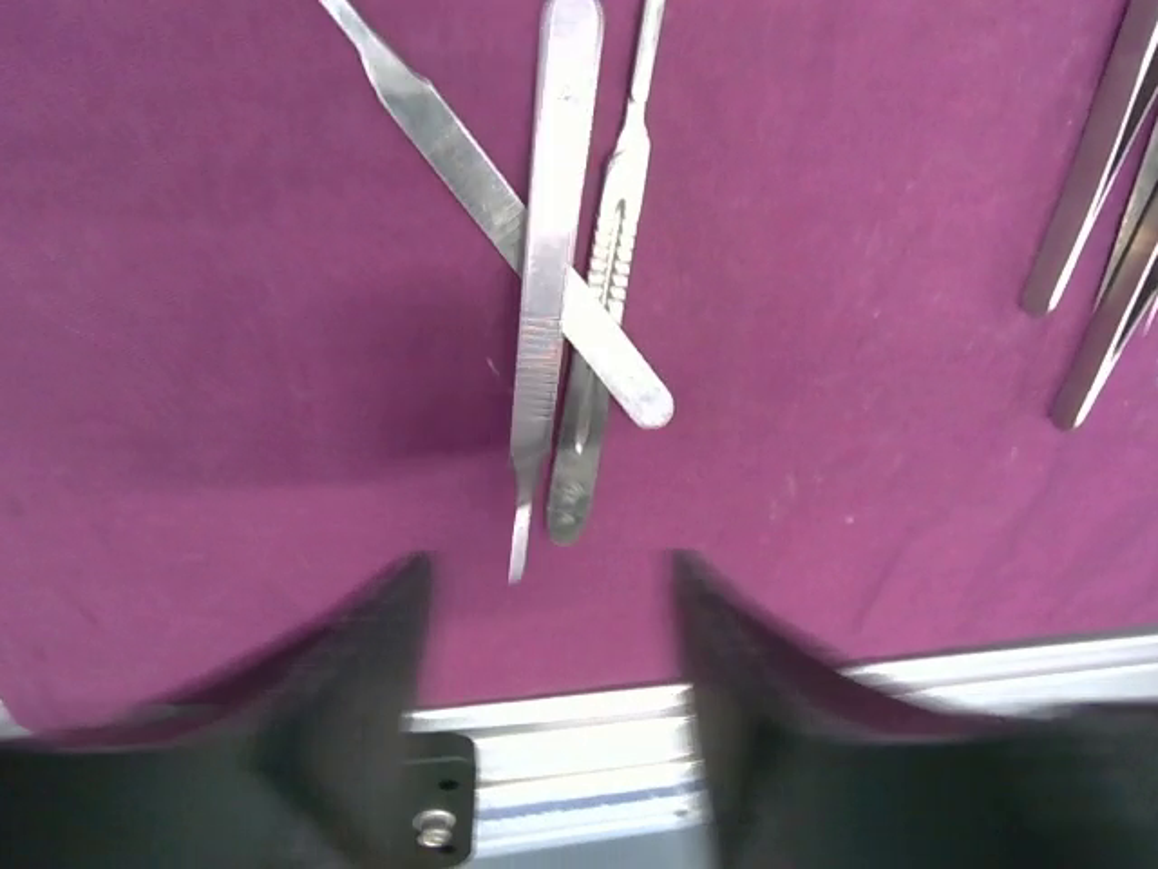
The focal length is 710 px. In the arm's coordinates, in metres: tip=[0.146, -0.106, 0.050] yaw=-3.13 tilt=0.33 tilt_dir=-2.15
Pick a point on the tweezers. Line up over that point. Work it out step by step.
Tweezers: pixel (1124, 100)
Spot straight below the gripper: (529, 457)
Gap right in the image: about 0.137 m
Gap up in the image: about 0.082 m
Image right, in the arm's axes = (cos(yaw), sin(yaw)) = (cos(-3.13), sin(-3.13)) = (-1.000, -0.012)
Image up, in the arm's axes = (-sin(yaw), cos(yaw)) = (0.012, -1.000)
Move = gap right * image right + gap up * image up = 0.137 * (-1.000, -0.012) + 0.082 * (0.012, -1.000) = (-0.136, -0.084) m
Target = tip + move = (0.146, -0.106) + (-0.136, -0.084) = (0.010, -0.190) m
Distance to move = sqrt((-0.136)^2 + (-0.084)^2) = 0.160 m
Already lined up (within 0.02 m)? 0.160 >= 0.02, so no
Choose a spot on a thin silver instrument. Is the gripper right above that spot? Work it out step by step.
Thin silver instrument: pixel (608, 270)
Spot straight below the gripper: (529, 457)
Gap right in the image: about 0.019 m
Gap up in the image: about 0.049 m
Image right, in the arm's axes = (cos(yaw), sin(yaw)) = (cos(-3.13), sin(-3.13)) = (-1.000, -0.012)
Image up, in the arm's axes = (-sin(yaw), cos(yaw)) = (0.012, -1.000)
Move = gap right * image right + gap up * image up = 0.019 * (-1.000, -0.012) + 0.049 * (0.012, -1.000) = (-0.018, -0.049) m
Target = tip + move = (0.146, -0.106) + (-0.018, -0.049) = (0.128, -0.155) m
Distance to move = sqrt((-0.018)^2 + (-0.049)^2) = 0.052 m
Lined up (within 0.02 m)? 0.052 >= 0.02, so no
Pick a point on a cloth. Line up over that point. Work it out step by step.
Cloth: pixel (259, 312)
Spot straight below the gripper: (529, 457)
Gap right in the image: about -0.055 m
Gap up in the image: about 0.044 m
Image right, in the arm's axes = (cos(yaw), sin(yaw)) = (cos(-3.13), sin(-3.13)) = (-1.000, -0.012)
Image up, in the arm's axes = (-sin(yaw), cos(yaw)) = (0.012, -1.000)
Move = gap right * image right + gap up * image up = -0.055 * (-1.000, -0.012) + 0.044 * (0.012, -1.000) = (0.056, -0.043) m
Target = tip + move = (0.146, -0.106) + (0.056, -0.043) = (0.202, -0.149) m
Distance to move = sqrt(0.056^2 + (-0.043)^2) = 0.071 m
Already lined up (within 0.02 m)? 0.071 >= 0.02, so no
